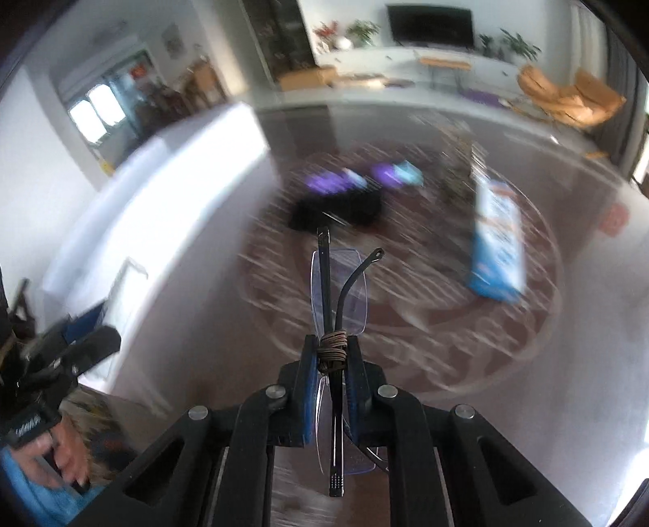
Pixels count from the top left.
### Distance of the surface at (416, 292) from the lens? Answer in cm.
roughly 20.4 cm

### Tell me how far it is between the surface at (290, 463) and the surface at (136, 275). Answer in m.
roughly 0.292 m

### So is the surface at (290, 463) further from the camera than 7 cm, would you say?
yes

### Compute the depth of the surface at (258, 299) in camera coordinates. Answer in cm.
roughly 23.7 cm

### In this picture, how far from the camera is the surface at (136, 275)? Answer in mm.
roughly 268 mm

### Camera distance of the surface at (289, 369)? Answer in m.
roughly 0.089 m

